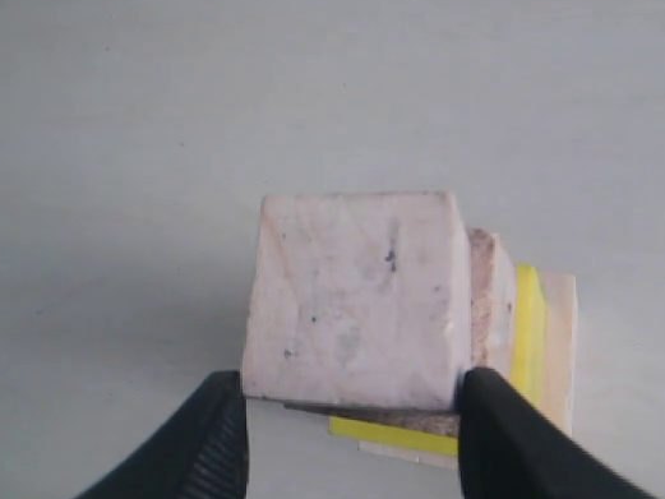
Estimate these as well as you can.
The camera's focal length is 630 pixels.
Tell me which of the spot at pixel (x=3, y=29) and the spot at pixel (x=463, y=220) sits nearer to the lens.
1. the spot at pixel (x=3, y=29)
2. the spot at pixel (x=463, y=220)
2
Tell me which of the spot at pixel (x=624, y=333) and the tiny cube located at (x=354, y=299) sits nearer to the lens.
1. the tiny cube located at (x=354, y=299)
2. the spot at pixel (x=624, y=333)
1
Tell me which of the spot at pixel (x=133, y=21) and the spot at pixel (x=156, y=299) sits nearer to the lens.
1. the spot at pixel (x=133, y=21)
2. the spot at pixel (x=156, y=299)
2
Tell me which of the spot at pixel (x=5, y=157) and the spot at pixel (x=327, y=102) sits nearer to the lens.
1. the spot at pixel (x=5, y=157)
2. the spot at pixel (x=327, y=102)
2
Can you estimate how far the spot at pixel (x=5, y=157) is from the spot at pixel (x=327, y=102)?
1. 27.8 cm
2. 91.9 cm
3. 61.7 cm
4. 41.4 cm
1
